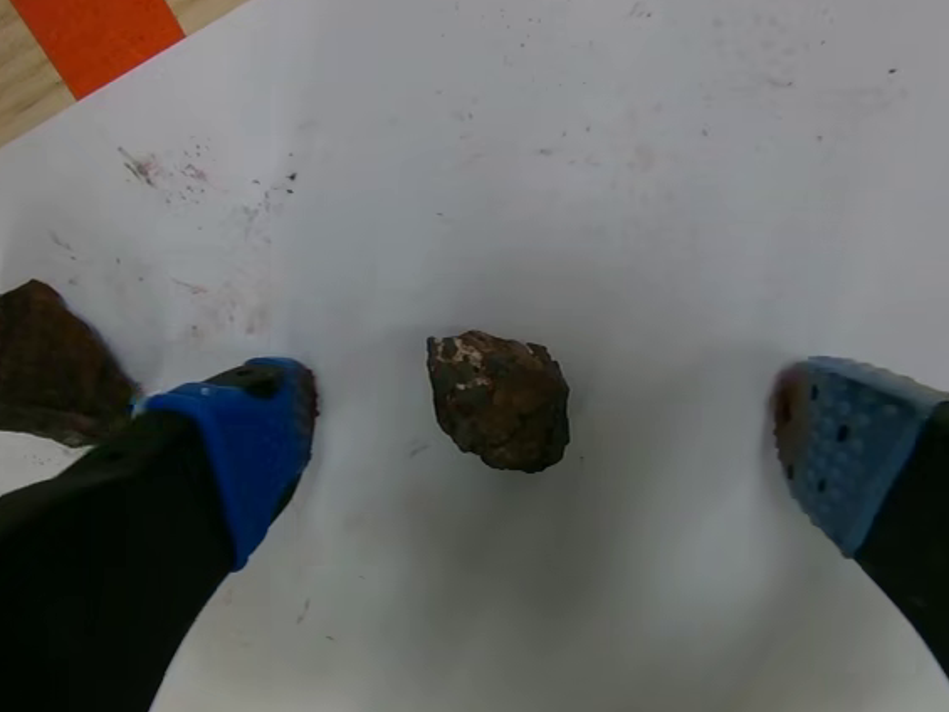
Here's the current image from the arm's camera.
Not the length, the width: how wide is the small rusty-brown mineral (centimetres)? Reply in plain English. The small rusty-brown mineral is approximately 2.1 cm in width.
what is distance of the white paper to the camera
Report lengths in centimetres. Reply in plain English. The range from the camera to the white paper is 10.3 cm.
